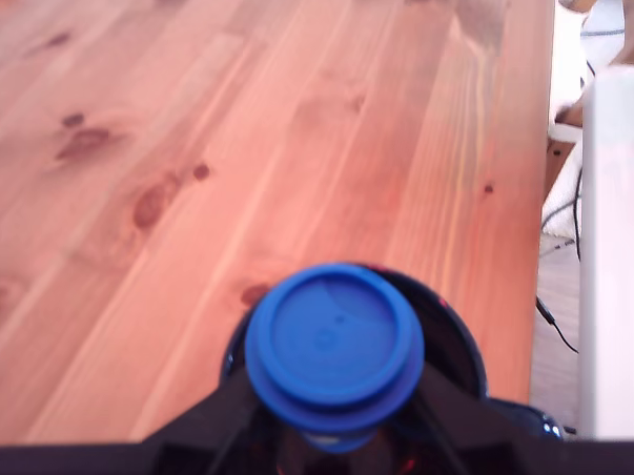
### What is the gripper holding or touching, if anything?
A round blue object, like a cap or lid

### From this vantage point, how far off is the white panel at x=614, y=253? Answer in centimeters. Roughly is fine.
About 28 centimetres.

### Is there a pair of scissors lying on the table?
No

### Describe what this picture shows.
A round blue object is held by a dark gripper above a dark, shiny mug-like container on a knotty wooden table, with a white panel and some cables off to the right.

